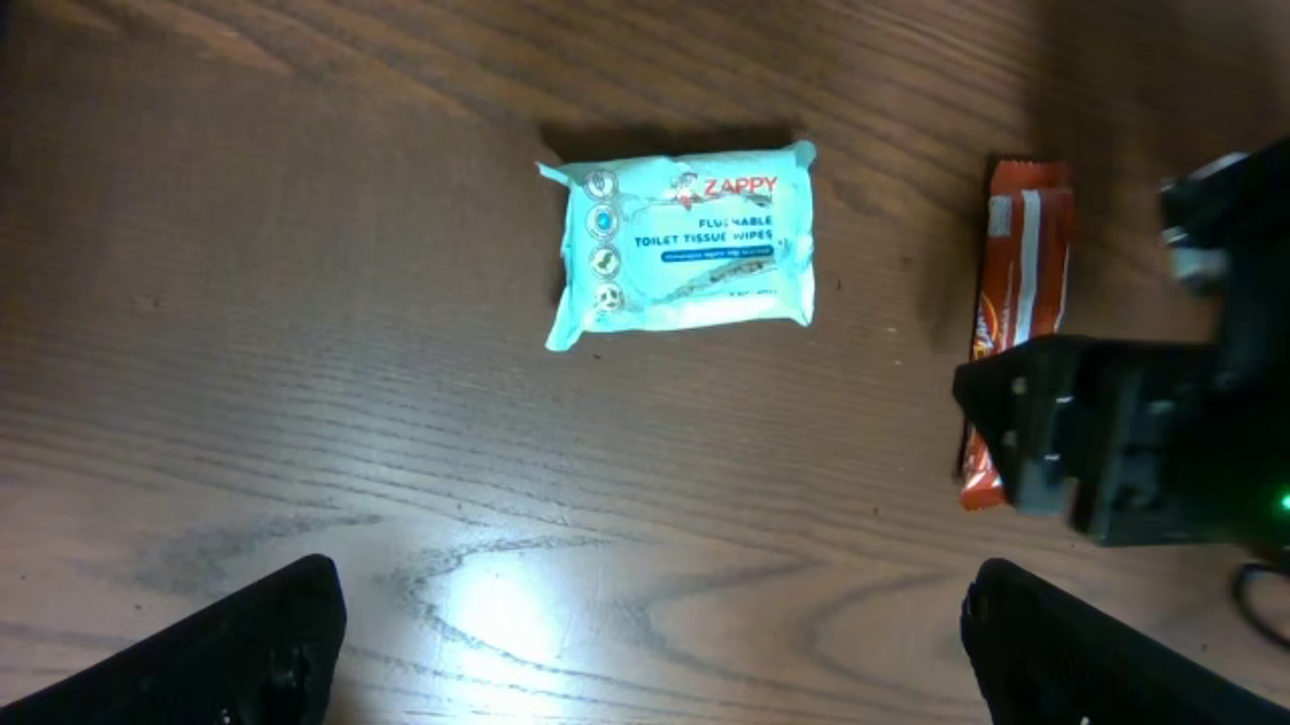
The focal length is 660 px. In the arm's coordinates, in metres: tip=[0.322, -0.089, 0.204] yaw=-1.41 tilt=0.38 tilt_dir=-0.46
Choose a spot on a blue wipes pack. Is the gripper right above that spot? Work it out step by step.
Blue wipes pack: at (688, 250)
Spot straight below the gripper: (539, 369)
Error right in the image ≈ 0.060 m
Error up in the image ≈ 0.054 m
Image right, in the arm's axes = (cos(yaw), sin(yaw)) = (cos(-1.41), sin(-1.41)) = (0.160, -0.987)
Image up, in the arm's axes = (-sin(yaw), cos(yaw)) = (0.987, 0.160)
Move = error right * image right + error up * image up = 0.060 * (0.160, -0.987) + 0.054 * (0.987, 0.160) = (0.063, -0.051) m
Target = tip + move = (0.322, -0.089) + (0.063, -0.051) = (0.385, -0.140) m
Distance to move = sqrt(0.063^2 + (-0.051)^2) = 0.081 m
Lined up (within 0.02 m)? 0.081 >= 0.02, so no
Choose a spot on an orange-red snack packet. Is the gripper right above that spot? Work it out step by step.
Orange-red snack packet: at (1033, 200)
Spot straight below the gripper: (539, 369)
Error right in the image ≈ 0.254 m
Error up in the image ≈ 0.085 m
Image right, in the arm's axes = (cos(yaw), sin(yaw)) = (cos(-1.41), sin(-1.41)) = (0.160, -0.987)
Image up, in the arm's axes = (-sin(yaw), cos(yaw)) = (0.987, 0.160)
Move = error right * image right + error up * image up = 0.254 * (0.160, -0.987) + 0.085 * (0.987, 0.160) = (0.125, -0.237) m
Target = tip + move = (0.322, -0.089) + (0.125, -0.237) = (0.447, -0.326) m
Distance to move = sqrt(0.125^2 + (-0.237)^2) = 0.268 m
Lined up (within 0.02 m)? 0.268 >= 0.02, so no
